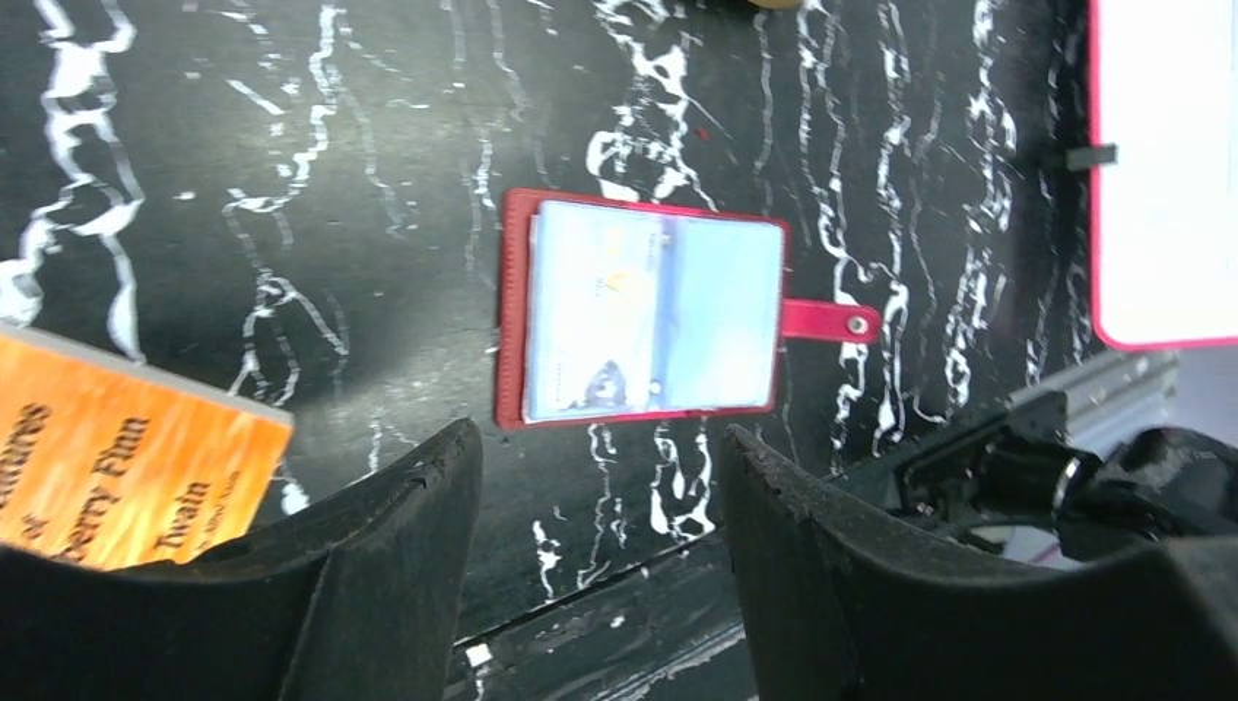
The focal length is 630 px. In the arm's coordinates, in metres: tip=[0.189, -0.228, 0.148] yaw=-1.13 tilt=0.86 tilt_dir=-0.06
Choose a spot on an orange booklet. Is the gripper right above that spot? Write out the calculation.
Orange booklet: at (139, 453)
Going straight down, the gripper lands at: (444, 356)
Error right in the picture: about -0.105 m
Error up in the picture: about -0.021 m
Picture right, in the arm's axes = (cos(yaw), sin(yaw)) = (cos(-1.13), sin(-1.13)) = (0.427, -0.904)
Picture up, in the arm's axes = (-sin(yaw), cos(yaw)) = (0.904, 0.427)
Move = error right * picture right + error up * picture up = -0.105 * (0.427, -0.904) + (-0.021) * (0.904, 0.427) = (-0.064, 0.086) m
Goal = tip + move = (0.189, -0.228) + (-0.064, 0.086) = (0.125, -0.142) m
Distance to move = sqrt((-0.064)^2 + 0.086^2) = 0.107 m
Lined up (within 0.02 m)? 0.107 >= 0.02, so no
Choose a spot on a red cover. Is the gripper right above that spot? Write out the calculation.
Red cover: at (813, 320)
Going straight down, the gripper lands at: (444, 356)
Error right in the picture: about 0.210 m
Error up in the picture: about 0.007 m
Picture right, in the arm's axes = (cos(yaw), sin(yaw)) = (cos(-1.13), sin(-1.13)) = (0.427, -0.904)
Picture up, in the arm's axes = (-sin(yaw), cos(yaw)) = (0.904, 0.427)
Move = error right * picture right + error up * picture up = 0.210 * (0.427, -0.904) + 0.007 * (0.904, 0.427) = (0.096, -0.187) m
Goal = tip + move = (0.189, -0.228) + (0.096, -0.187) = (0.285, -0.415) m
Distance to move = sqrt(0.096^2 + (-0.187)^2) = 0.210 m
Lined up (within 0.02 m)? 0.210 >= 0.02, so no
